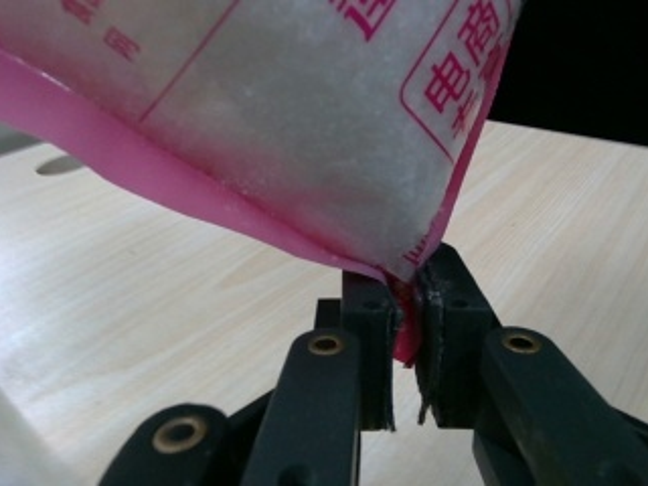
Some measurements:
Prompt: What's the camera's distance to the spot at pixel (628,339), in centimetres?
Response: ~16.0 centimetres

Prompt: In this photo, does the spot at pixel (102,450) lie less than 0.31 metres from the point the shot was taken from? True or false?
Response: true

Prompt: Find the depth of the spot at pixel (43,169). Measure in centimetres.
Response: ~38.2 centimetres

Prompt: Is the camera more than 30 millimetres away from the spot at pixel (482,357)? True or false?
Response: true

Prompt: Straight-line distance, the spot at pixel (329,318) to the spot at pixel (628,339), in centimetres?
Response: ~14.1 centimetres

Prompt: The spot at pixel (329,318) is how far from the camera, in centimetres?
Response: ~8.5 centimetres

